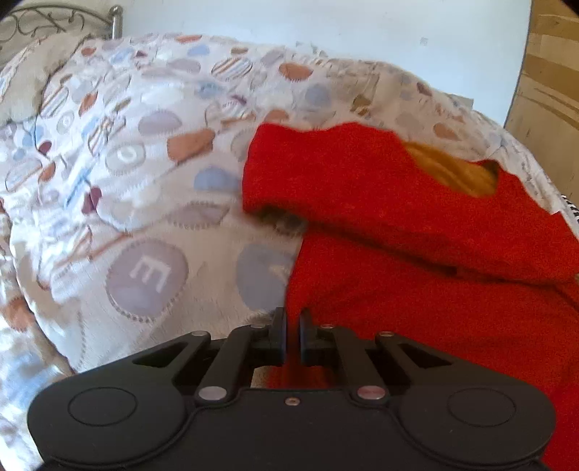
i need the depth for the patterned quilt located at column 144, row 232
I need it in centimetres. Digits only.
18.9
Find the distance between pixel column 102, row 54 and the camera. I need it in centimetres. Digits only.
41.4
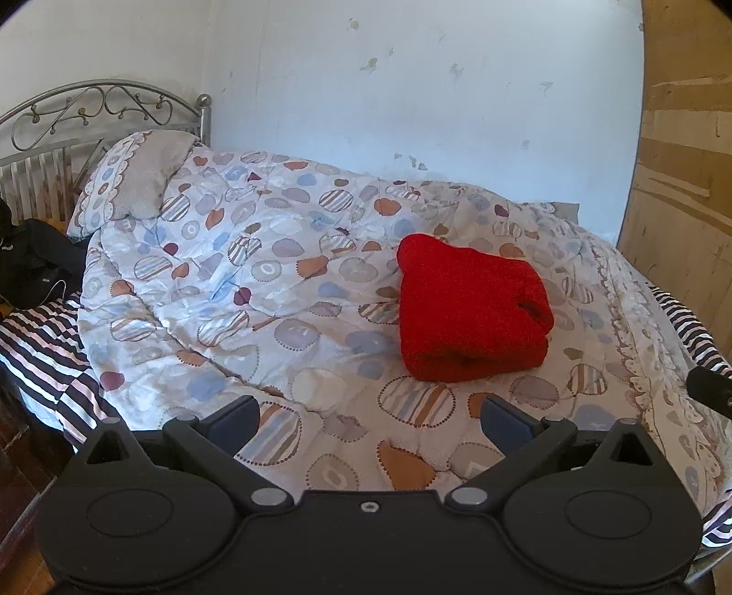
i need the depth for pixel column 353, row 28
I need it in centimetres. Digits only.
125.3
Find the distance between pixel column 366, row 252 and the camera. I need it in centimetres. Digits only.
66.3
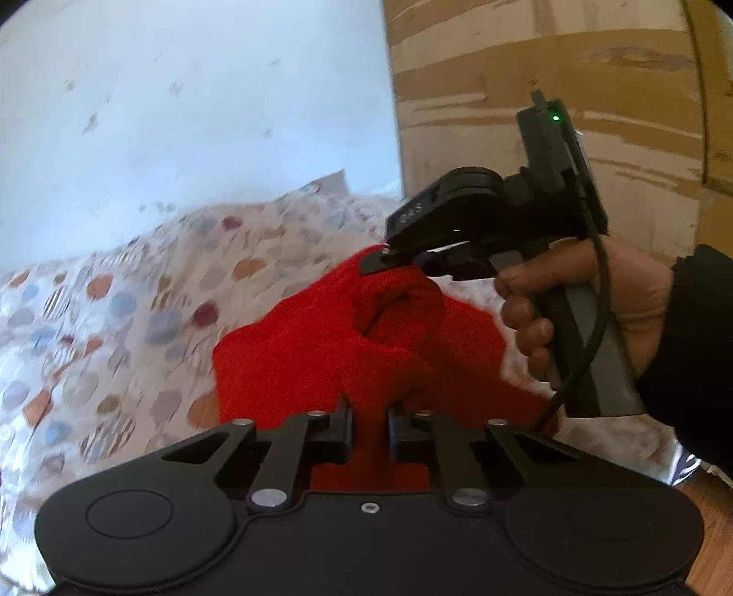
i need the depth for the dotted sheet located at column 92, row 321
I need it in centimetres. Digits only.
45.4
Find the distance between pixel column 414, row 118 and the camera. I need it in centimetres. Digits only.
135.2
